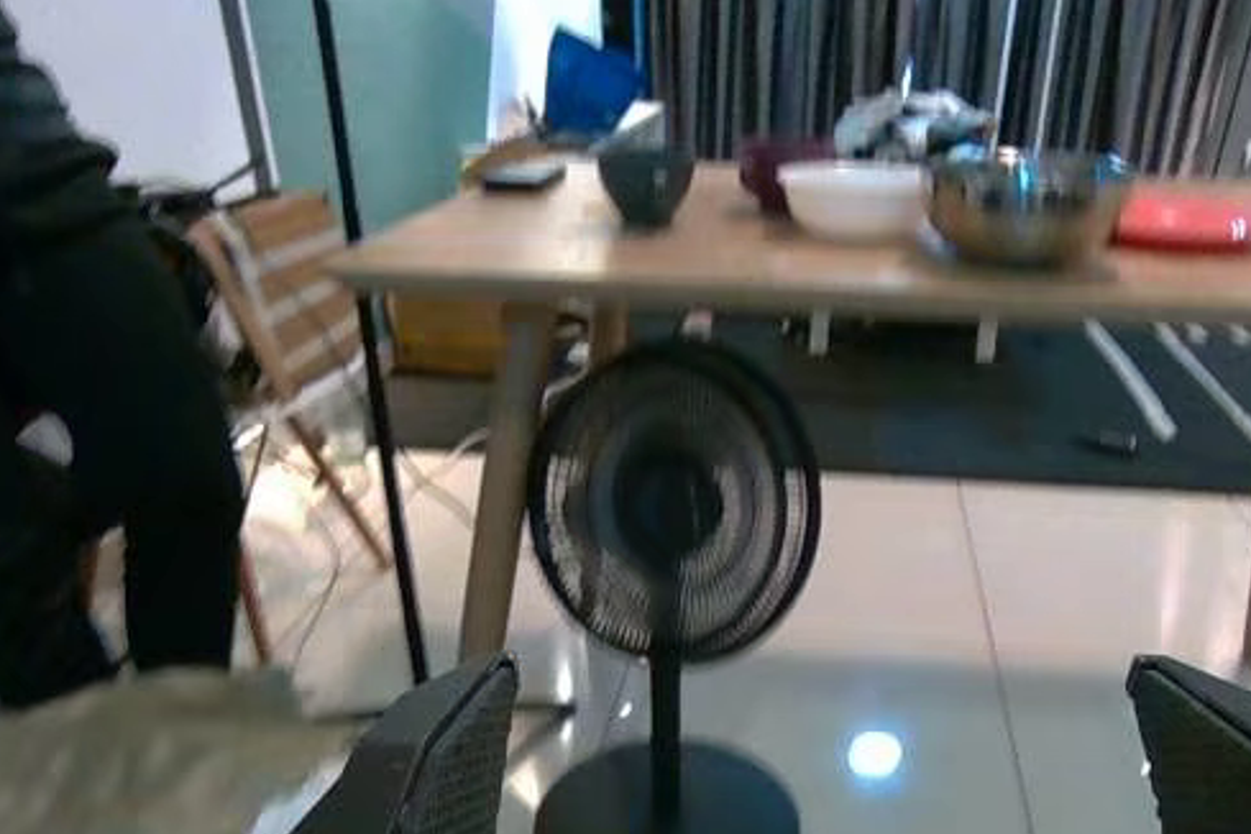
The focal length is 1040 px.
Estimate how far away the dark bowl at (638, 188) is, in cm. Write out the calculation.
Physical size ≈ 7.2 cm
Opposite edges: (605, 188), (686, 188)
Size in the image = 686 - 605 = 81 px
Distance from the camera = focal length × physical size / size in the image = 1040 × 7.2 / 81 = 92.4 cm
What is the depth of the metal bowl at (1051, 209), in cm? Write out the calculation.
Physical size ≈ 14.9 cm
Opposite edges: (929, 202), (1118, 213)
Size in the image = √((1118 - 929)² + (213 - 202)²) = 189 px
Distance from the camera = focal length × physical size / size in the image = 1040 × 14.9 / 189 = 82.0 cm
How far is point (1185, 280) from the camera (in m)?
0.81
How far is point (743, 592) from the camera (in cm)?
96.8
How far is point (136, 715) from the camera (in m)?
0.82
